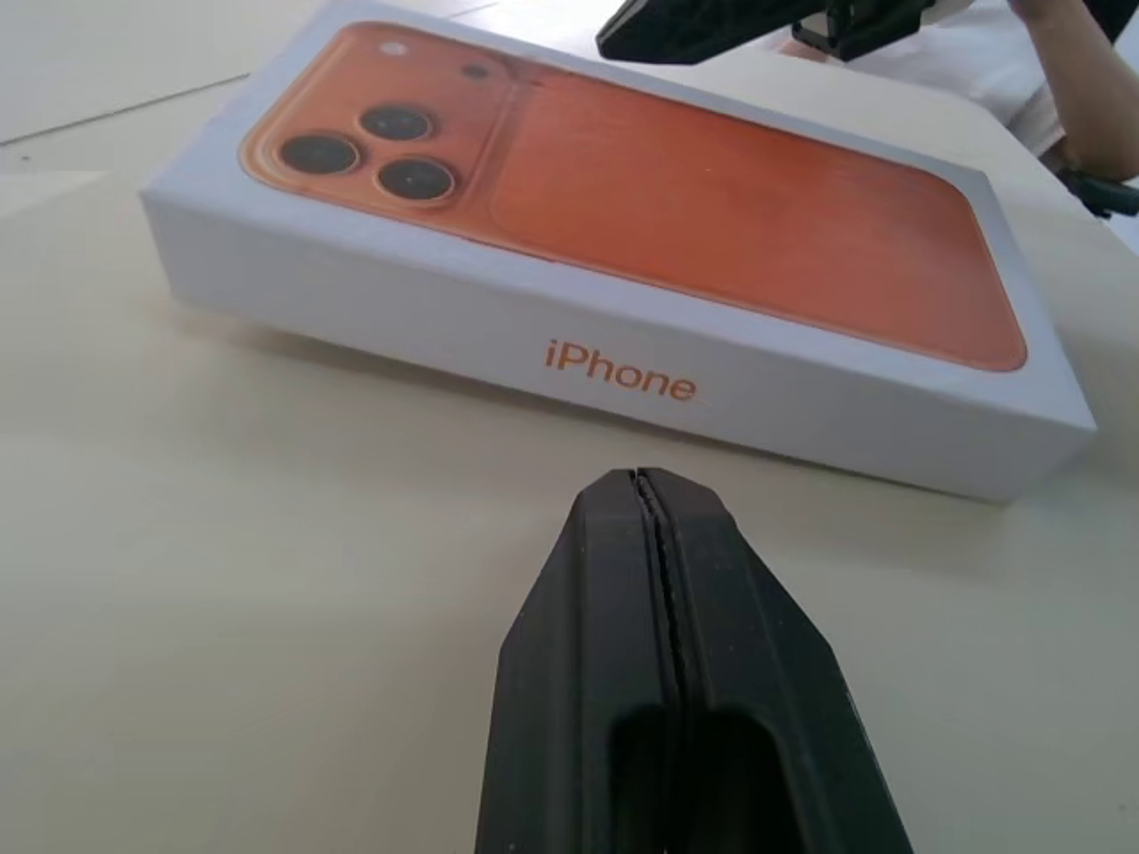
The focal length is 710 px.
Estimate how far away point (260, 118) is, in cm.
13.2
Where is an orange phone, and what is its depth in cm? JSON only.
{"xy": [433, 132], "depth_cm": 14.1}
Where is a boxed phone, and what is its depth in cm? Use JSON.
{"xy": [440, 194], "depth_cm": 12.7}
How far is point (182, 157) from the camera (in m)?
0.121
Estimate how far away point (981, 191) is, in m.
0.190
